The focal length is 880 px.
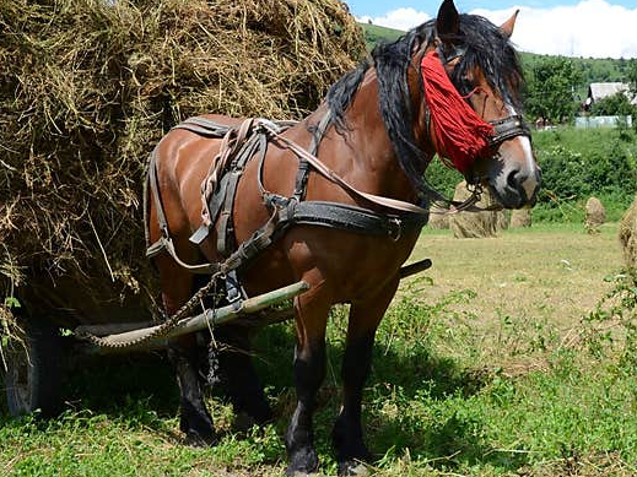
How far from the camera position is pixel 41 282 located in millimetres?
5425

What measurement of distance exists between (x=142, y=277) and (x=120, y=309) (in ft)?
1.16

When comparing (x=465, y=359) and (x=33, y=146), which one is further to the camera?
(x=465, y=359)

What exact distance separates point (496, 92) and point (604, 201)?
2922cm

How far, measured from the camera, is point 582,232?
2376cm

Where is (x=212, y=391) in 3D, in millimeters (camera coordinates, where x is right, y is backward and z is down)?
(-709, -5933, 1031)

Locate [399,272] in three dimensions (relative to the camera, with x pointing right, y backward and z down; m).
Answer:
(0.40, -4.36, 0.17)

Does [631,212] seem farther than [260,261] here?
Yes

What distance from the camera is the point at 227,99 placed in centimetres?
555

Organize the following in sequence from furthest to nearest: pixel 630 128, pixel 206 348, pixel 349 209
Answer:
1. pixel 630 128
2. pixel 206 348
3. pixel 349 209

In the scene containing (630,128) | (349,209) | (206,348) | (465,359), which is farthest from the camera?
(630,128)

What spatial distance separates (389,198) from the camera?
3.96 metres

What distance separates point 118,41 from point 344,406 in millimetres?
2478

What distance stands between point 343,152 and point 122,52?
1.86m

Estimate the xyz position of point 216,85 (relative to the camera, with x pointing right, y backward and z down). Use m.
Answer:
(-0.64, -5.62, -0.97)

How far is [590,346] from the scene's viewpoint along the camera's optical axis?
6233mm

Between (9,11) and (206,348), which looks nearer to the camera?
(9,11)

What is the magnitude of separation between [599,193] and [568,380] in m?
28.0

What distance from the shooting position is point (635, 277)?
21.2 ft

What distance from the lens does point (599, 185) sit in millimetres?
33029

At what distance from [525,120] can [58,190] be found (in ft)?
9.12

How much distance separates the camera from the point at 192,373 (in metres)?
5.26

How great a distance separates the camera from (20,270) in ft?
16.9
